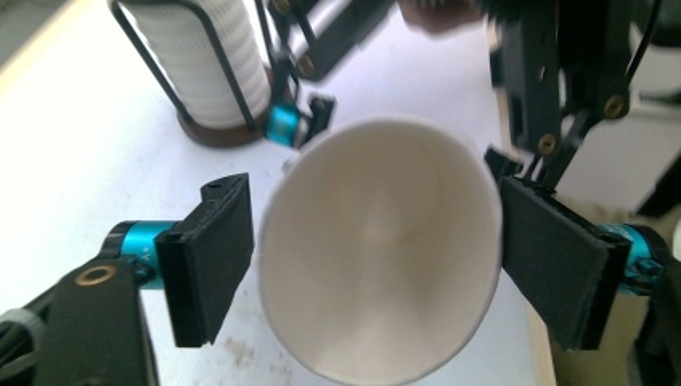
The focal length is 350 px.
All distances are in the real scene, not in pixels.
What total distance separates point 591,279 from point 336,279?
7.0 cm

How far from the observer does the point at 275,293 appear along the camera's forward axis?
0.09 meters

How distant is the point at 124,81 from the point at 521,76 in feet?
1.32

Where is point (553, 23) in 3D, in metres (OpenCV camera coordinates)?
(0.065, -0.052, 0.105)

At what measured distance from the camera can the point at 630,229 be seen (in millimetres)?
80

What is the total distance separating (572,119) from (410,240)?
71 millimetres

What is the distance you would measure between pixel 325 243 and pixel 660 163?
48.08 inches

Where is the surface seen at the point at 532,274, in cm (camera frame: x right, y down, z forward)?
(4.7, 2.0, 8.5)

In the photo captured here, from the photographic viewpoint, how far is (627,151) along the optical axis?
0.98m

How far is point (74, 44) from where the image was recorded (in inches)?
16.61

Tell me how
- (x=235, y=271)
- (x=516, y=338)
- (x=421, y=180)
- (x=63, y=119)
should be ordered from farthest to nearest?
(x=63, y=119) → (x=516, y=338) → (x=421, y=180) → (x=235, y=271)

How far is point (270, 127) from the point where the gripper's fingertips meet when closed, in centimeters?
5.1

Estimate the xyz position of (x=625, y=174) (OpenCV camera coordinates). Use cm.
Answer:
(77.9, -5.0, 94.5)

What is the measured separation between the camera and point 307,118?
0.13 meters

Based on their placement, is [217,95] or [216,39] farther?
[217,95]

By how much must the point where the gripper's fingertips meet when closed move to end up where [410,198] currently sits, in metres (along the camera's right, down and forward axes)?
(0.016, -0.005, 0.013)

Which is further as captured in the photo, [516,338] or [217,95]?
[217,95]

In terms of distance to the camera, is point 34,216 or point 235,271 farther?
point 34,216

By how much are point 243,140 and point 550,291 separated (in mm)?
269

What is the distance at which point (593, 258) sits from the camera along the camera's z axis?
67 millimetres

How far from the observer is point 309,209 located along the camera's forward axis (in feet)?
0.36

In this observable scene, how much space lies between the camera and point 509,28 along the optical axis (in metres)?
0.11

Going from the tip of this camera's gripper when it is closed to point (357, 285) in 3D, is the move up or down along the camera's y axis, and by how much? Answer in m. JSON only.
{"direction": "down", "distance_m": 0.023}

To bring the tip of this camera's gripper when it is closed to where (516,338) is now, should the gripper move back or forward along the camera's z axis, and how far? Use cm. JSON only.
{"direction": "forward", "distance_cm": 9.7}

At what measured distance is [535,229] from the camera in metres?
0.08

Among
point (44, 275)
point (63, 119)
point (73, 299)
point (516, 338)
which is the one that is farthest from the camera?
point (63, 119)

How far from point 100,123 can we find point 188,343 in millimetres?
351
